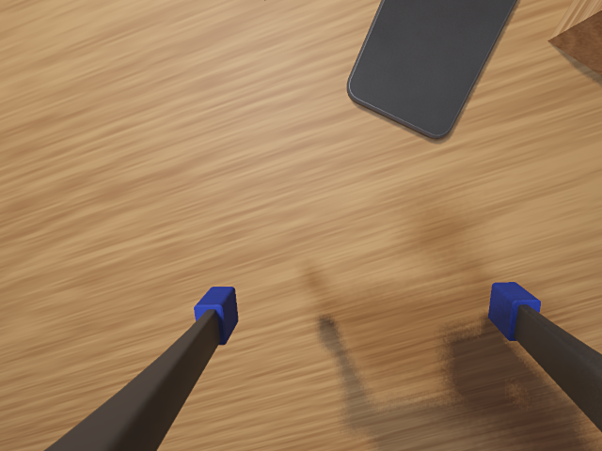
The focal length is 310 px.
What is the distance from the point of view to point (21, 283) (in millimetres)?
263

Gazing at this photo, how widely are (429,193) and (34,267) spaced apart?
0.298 m

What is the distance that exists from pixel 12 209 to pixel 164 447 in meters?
0.224

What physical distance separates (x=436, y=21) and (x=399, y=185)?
10.1 cm

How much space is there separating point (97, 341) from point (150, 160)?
0.503 ft

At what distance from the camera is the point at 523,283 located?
210 mm

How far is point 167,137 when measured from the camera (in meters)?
0.223

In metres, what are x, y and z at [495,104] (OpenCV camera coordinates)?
(0.129, -0.079, 0.189)

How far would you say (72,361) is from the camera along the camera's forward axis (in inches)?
10.75

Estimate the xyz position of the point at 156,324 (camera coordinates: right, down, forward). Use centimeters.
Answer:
(-10.9, 7.7, 25.6)

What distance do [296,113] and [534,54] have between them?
0.156 metres

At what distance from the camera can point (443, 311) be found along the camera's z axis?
22.3cm

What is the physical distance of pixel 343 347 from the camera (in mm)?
240

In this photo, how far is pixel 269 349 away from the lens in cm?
24.8

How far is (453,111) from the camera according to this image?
185 millimetres

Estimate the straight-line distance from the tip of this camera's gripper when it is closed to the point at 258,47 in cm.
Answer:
17.5

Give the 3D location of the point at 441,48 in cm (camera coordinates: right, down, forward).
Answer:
(8.7, -10.8, 17.9)

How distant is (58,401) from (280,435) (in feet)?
0.615

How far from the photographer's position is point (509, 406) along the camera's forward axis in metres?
0.232
